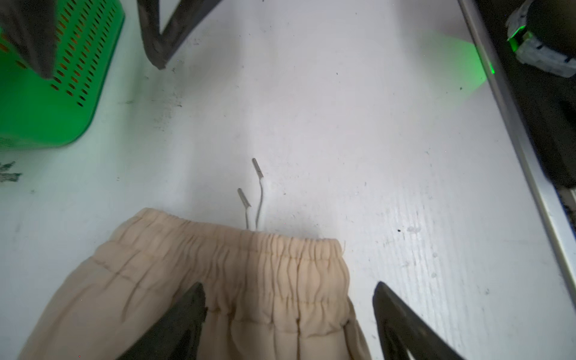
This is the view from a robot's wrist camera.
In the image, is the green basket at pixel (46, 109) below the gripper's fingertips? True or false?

False.

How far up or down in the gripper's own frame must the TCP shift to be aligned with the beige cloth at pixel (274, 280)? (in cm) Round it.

It's 2cm down.

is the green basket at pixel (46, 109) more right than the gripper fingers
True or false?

False

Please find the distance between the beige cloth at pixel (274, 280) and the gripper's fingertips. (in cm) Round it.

About 3cm.

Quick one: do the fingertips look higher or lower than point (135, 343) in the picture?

The fingertips are higher in the picture.

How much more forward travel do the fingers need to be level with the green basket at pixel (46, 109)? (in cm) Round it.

13cm from the fingertips.

